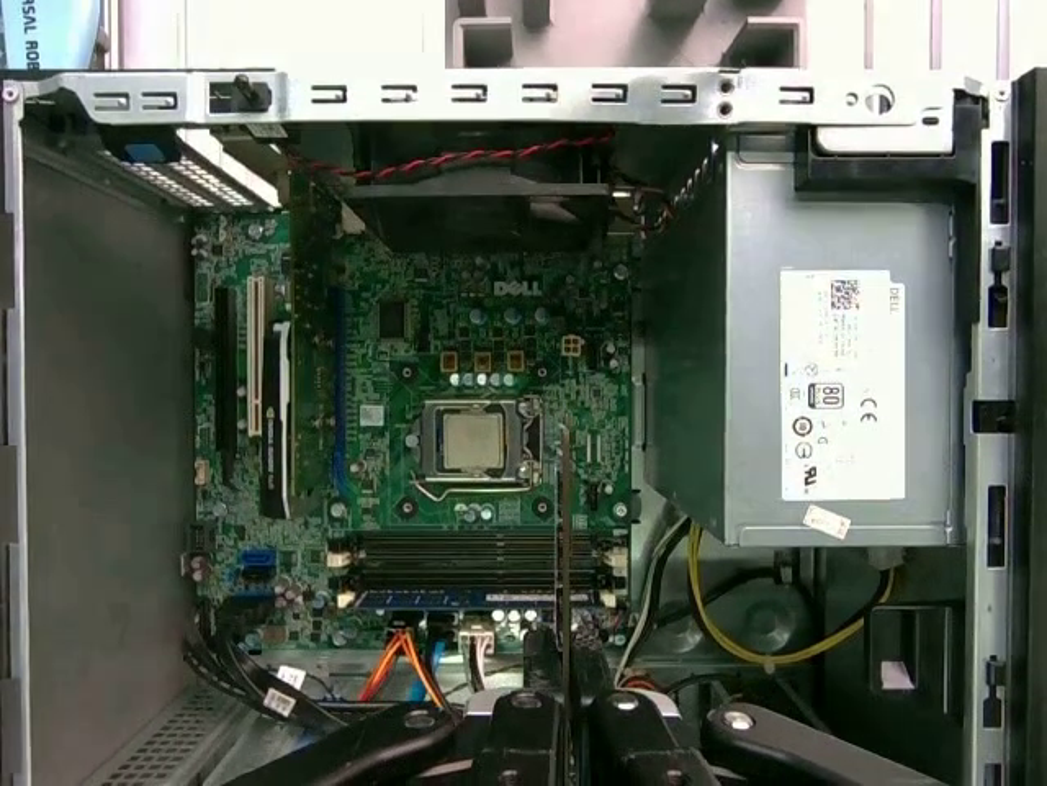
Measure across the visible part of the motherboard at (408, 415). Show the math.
Physical size ≈ 24.1 cm
Edge pixels: (196, 411), (632, 420)
Size in pixels = √((632 - 196)² + (420 - 411)²) = 436 px
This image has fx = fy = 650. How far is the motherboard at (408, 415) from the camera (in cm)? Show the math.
Distance from the camera = focal length × physical size / size in pixels = 650 × 24.1 / 436 = 35.9 cm
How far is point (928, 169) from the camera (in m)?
0.206
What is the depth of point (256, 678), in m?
0.297
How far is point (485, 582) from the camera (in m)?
0.355
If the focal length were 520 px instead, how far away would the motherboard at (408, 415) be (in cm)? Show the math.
Distance from the camera = focal length × physical size / size in pixels = 520 × 24.1 / 436 = 28.7 cm
